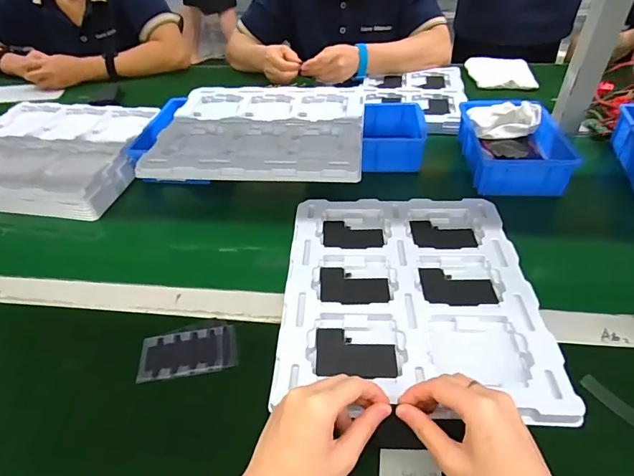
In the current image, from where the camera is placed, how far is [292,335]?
428mm

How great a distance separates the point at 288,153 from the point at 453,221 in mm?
250

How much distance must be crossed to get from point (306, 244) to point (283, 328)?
0.132 m

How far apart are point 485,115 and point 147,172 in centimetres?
53.5

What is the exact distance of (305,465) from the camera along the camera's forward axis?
0.283 meters

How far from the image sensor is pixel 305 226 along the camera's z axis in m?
0.562

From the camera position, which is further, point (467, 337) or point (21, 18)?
point (21, 18)

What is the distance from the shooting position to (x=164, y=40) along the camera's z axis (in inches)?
40.08

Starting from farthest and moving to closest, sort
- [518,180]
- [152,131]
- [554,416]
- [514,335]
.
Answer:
[152,131] → [518,180] → [514,335] → [554,416]

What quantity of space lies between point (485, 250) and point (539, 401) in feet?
0.634

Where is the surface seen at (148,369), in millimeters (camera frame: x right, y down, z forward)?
(-171, 134, 422)

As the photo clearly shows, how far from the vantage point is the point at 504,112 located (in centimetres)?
68.6

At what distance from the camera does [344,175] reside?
544 mm

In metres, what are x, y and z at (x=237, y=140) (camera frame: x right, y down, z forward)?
(-0.122, -0.150, 0.638)

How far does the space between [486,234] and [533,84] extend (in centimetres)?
50.6

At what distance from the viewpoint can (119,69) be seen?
1.006m

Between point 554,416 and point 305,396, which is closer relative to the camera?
point 305,396

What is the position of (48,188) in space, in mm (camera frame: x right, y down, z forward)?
(-400, -73, 620)

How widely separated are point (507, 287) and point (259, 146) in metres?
0.391

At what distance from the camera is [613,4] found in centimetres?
60.4

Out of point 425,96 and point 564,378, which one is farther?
point 425,96

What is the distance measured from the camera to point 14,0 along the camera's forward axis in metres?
1.060

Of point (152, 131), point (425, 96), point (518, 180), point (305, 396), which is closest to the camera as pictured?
point (305, 396)
